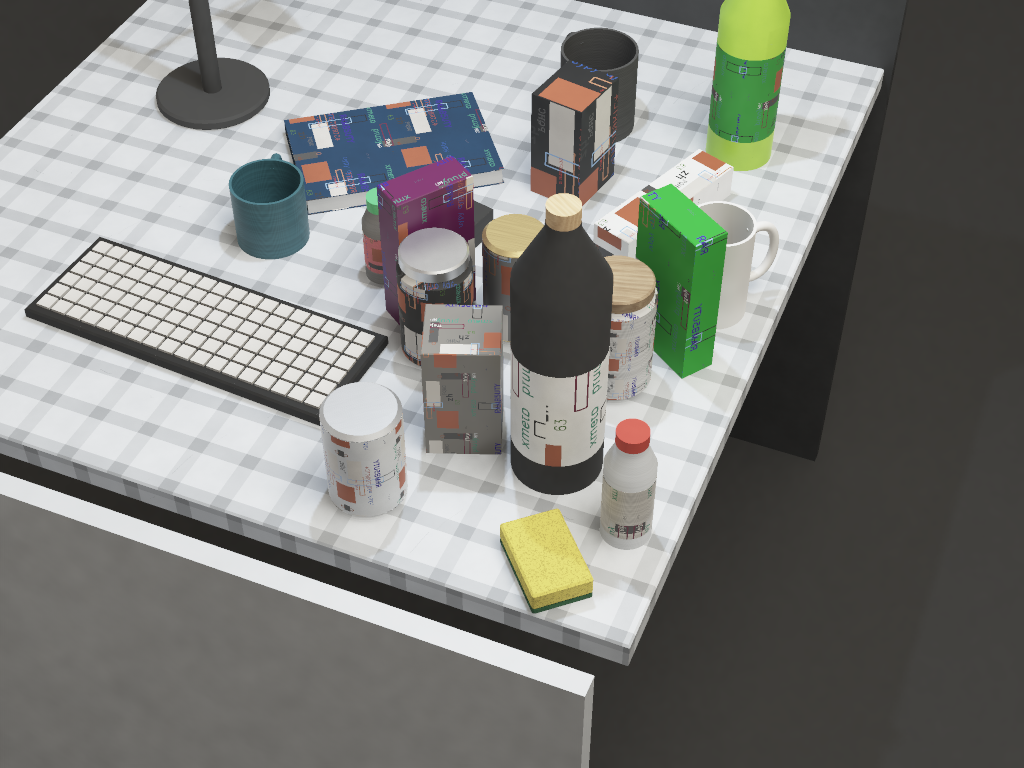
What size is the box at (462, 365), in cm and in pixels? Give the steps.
Actual size ≈ 14.6 cm
Endpoints: (462, 305), (462, 453)
Size in the image = 453 - 305 = 148 px
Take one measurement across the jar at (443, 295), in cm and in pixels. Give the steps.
Actual size ≈ 7.2 cm
Endpoints: (398, 297), (472, 295)
Size in the image = √((472 - 398)² + (297 - 295)²) = 74 px
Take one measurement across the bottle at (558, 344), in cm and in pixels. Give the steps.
Actual size ≈ 8.6 cm
Endpoints: (510, 344), (609, 344)
Size in the image = 609 - 510 = 99 px
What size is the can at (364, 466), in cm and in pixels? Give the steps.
Actual size ≈ 12.6 cm
Endpoints: (358, 382), (368, 516)
Size in the image = √((368 - 358)² + (516 - 382)²) = 134 px
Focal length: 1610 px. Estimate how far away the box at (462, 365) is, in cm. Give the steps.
Depth = focal length · actual size / size in the image = 1610 · 14.6 / 148 = 158.8 cm
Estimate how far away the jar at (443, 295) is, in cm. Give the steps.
Depth = focal length · actual size / size in the image = 1610 · 7.2 / 74 = 156.6 cm
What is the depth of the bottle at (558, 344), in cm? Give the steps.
Depth = focal length · actual size / size in the image = 1610 · 8.6 / 99 = 139.9 cm
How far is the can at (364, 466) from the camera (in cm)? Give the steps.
Depth = focal length · actual size / size in the image = 1610 · 12.6 / 134 = 151.4 cm
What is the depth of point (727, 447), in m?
2.518
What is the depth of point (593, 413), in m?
1.440
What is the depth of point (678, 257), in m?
1.519
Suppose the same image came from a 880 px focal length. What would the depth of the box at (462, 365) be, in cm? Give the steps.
Depth = focal length · actual size / size in the image = 880 · 14.6 / 148 = 86.8 cm
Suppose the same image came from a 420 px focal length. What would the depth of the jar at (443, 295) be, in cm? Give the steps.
Depth = focal length · actual size / size in the image = 420 · 7.2 / 74 = 40.9 cm
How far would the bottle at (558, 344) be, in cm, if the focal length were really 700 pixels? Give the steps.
Depth = focal length · actual size / size in the image = 700 · 8.6 / 99 = 60.8 cm
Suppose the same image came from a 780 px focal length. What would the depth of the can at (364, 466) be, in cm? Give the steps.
Depth = focal length · actual size / size in the image = 780 · 12.6 / 134 = 73.3 cm
